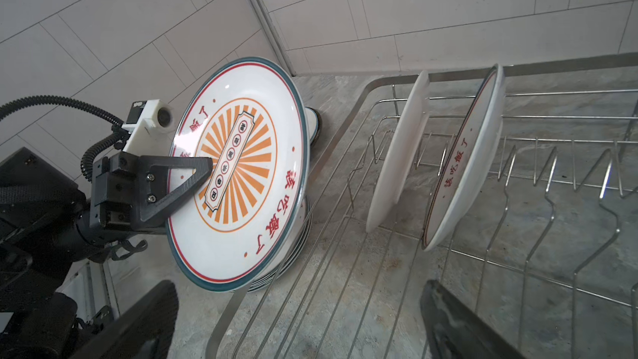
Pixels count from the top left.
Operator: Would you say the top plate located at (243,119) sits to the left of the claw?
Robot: Yes
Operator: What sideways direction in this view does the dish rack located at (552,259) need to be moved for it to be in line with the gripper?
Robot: Left
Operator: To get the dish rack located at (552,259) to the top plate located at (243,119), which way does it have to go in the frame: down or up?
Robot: Up
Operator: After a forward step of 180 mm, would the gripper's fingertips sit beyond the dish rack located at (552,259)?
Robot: Yes
